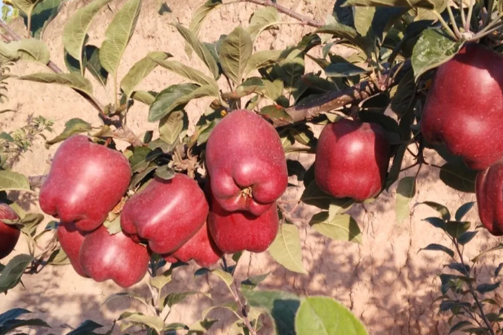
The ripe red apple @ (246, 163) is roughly 6.4 cm across.
